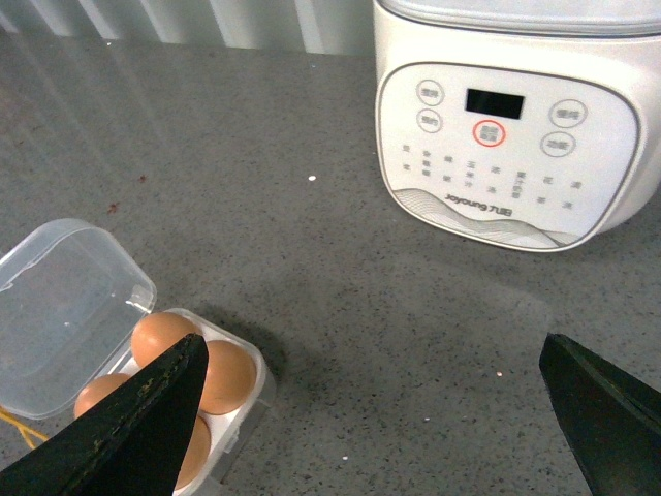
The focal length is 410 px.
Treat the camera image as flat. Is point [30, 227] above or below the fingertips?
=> Above.
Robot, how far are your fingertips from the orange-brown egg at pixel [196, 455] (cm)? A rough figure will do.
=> 17 centimeters.
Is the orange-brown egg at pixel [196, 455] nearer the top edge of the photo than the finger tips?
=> No.
